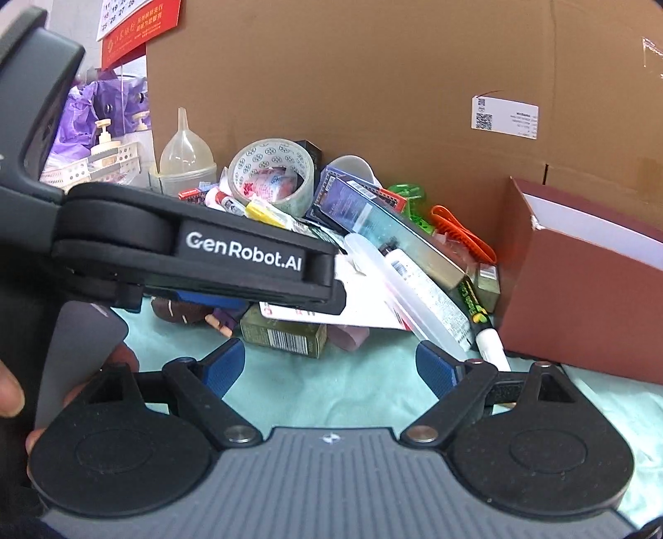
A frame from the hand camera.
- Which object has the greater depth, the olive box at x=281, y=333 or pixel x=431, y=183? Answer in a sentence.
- Looking at the olive box at x=281, y=333 and pixel x=431, y=183, the one further back is pixel x=431, y=183.
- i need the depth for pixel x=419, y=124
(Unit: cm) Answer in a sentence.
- The picture puts pixel x=419, y=124 at a depth of 30.2 centimetres.
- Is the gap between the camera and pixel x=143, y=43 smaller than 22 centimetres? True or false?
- False
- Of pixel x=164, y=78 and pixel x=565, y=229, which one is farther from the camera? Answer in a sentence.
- Comparing how far pixel x=565, y=229 and pixel x=164, y=78 are from the camera, the farther is pixel x=164, y=78.
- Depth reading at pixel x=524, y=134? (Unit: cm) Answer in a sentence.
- In this image, the depth of pixel x=524, y=134 is roughly 25.7 centimetres.
